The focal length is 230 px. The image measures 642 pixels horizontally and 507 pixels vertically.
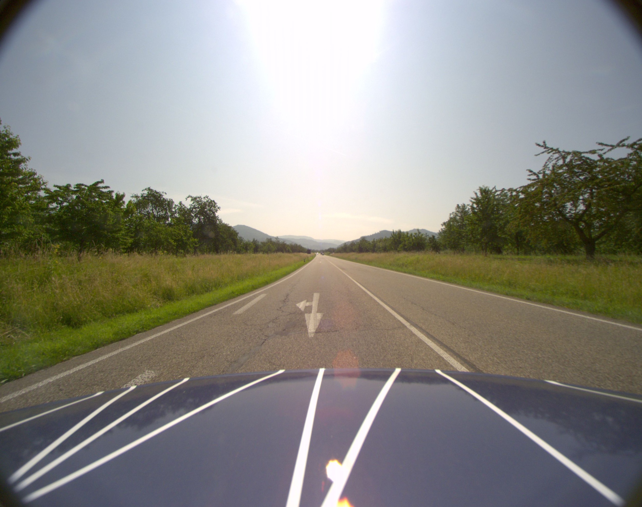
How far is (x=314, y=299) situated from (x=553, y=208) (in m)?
19.4

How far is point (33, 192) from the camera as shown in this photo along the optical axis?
34.0ft

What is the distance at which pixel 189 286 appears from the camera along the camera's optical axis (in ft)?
30.7

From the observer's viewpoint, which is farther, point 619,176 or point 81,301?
point 619,176

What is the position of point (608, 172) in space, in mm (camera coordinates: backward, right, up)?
(-15304, 19401, 5681)

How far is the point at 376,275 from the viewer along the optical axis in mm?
16383

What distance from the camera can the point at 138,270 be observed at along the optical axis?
7.52 metres

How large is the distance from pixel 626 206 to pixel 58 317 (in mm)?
28891

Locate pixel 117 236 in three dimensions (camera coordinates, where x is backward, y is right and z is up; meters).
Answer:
(-15.12, -13.77, 1.33)

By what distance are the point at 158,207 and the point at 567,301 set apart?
160ft

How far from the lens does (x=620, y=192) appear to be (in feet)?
43.2

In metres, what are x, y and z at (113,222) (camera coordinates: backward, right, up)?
(-14.80, -13.71, 2.18)

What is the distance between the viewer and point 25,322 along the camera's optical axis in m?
4.71

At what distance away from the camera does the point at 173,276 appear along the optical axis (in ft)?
32.6

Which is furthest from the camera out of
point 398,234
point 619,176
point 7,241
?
point 398,234

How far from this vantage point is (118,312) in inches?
248

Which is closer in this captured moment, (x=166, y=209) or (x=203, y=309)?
(x=203, y=309)

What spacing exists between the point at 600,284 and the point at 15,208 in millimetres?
22036

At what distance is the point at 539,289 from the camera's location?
9030 mm

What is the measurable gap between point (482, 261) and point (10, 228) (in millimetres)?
23864

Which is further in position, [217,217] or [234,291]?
[217,217]

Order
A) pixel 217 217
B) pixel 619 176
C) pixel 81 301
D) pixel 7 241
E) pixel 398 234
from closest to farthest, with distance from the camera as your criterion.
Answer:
pixel 81 301, pixel 7 241, pixel 619 176, pixel 217 217, pixel 398 234

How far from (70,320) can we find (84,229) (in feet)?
43.9
